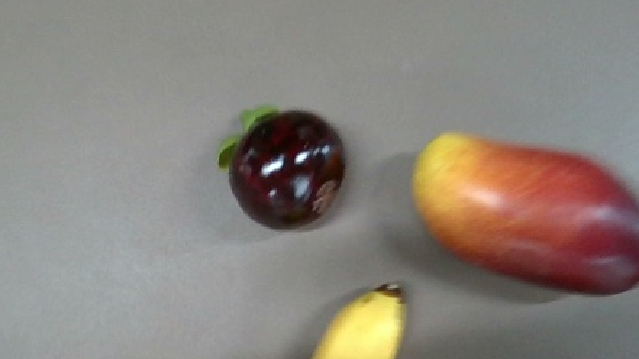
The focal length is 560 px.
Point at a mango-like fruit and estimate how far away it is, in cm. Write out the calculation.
Pixel: (539, 216)
Edges: (523, 279), (547, 150)
Size in the image = √((547 − 523)² + (279 − 150)²) = 131 px
Actual size ≈ 6.3 cm
Distance = focal length × actual size ÷ size in the image = 560 × 6.3 ÷ 131 = 26.9 cm
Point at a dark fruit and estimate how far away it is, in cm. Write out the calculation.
Pixel: (287, 159)
Edges: (229, 169), (344, 169)
Size in the image = 344 − 229 = 115 px
Actual size ≈ 5.8 cm
Distance = focal length × actual size ÷ size in the image = 560 × 5.8 ÷ 115 = 28.2 cm
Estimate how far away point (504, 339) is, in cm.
31.1
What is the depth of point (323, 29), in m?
0.320
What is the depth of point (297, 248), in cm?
32.1
